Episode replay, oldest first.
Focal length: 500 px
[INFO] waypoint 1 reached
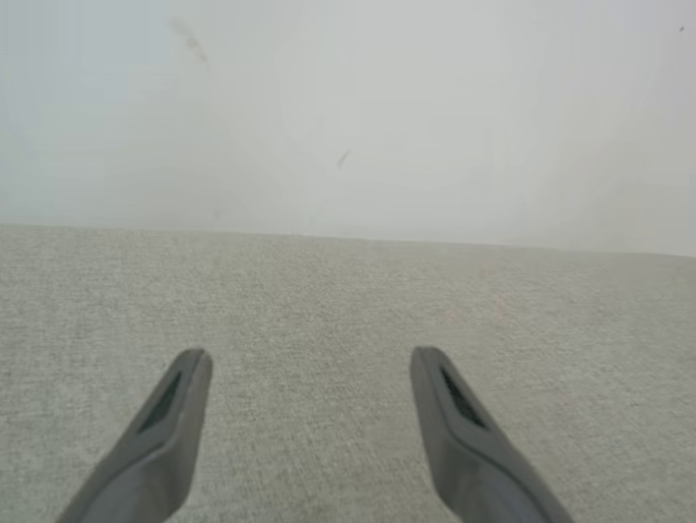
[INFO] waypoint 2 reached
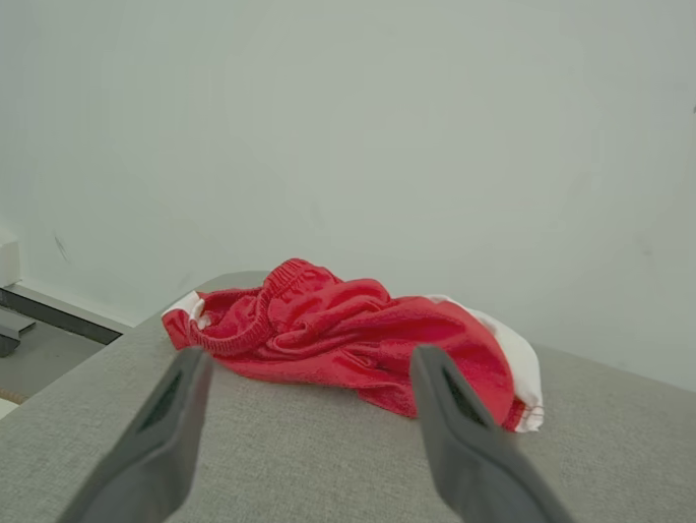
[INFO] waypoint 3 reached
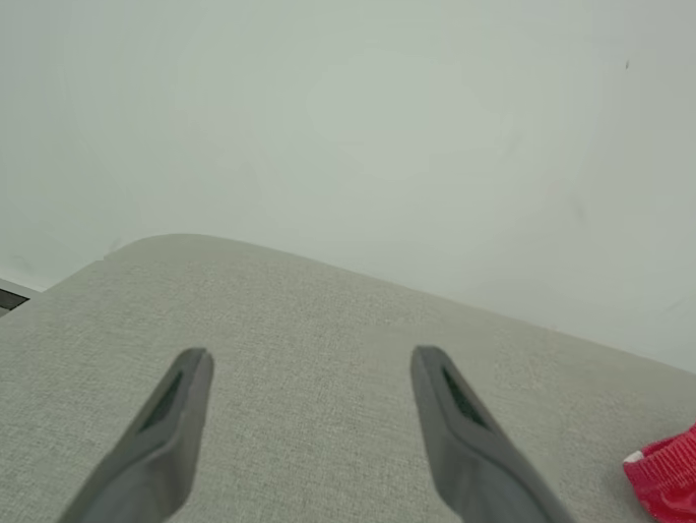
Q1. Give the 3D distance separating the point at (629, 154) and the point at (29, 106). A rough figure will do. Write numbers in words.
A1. seventy-nine centimetres

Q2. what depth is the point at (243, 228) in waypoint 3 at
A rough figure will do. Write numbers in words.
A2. seventy centimetres

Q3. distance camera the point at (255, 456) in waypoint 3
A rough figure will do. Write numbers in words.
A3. twenty-three centimetres

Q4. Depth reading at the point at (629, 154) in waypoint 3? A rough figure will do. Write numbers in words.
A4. sixty centimetres

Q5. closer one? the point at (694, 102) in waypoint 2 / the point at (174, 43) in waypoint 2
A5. the point at (694, 102) in waypoint 2

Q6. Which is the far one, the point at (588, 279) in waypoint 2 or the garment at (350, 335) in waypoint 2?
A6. the point at (588, 279) in waypoint 2

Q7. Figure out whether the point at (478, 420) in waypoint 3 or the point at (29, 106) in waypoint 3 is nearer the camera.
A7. the point at (478, 420) in waypoint 3

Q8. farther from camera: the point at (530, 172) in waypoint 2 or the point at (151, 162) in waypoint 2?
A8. the point at (151, 162) in waypoint 2

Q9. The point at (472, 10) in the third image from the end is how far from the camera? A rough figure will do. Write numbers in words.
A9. fifty centimetres

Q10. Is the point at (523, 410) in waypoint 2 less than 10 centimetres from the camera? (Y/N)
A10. N

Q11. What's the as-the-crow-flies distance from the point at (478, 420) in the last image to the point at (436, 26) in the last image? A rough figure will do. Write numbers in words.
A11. fifty-nine centimetres

